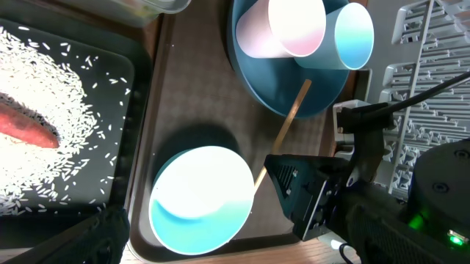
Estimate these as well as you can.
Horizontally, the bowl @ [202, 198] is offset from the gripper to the left.
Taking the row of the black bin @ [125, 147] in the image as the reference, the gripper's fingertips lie below it.
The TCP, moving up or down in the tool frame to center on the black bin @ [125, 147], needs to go 5.0cm down.
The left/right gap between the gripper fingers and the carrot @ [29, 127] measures 17.0cm left.
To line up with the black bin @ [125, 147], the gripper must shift left.
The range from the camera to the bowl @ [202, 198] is 29.7cm.
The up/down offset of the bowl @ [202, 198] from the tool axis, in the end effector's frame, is 13.2cm down.
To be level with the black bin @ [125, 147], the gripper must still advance 14.2cm.
